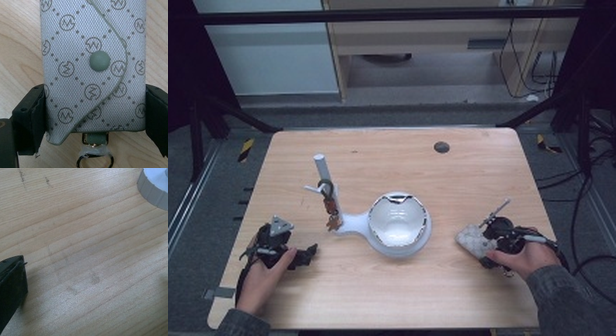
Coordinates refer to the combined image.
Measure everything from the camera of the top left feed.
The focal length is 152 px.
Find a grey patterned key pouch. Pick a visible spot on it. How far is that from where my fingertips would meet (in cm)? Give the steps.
Where the fingertips would meet: at (93, 95), depth ≈ 11.2 cm
Grey patterned key pouch: at (94, 52), depth ≈ 7.0 cm
Forward = object depth - fingertip depth = 7.0 - 11.2 = -4.2 cm
Right of the fingertips ≈ -0.3 cm
Down from the fingertips ≈ -2.3 cm
Straight-line distance = sqrt(forward^2 + right^2 + down^2) = sqrt((-4.2)^2 + (-0.3)^2 + (-2.3)^2) = 4.8 cm
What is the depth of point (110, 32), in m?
0.069
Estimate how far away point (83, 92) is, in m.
0.071
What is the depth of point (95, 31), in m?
0.069
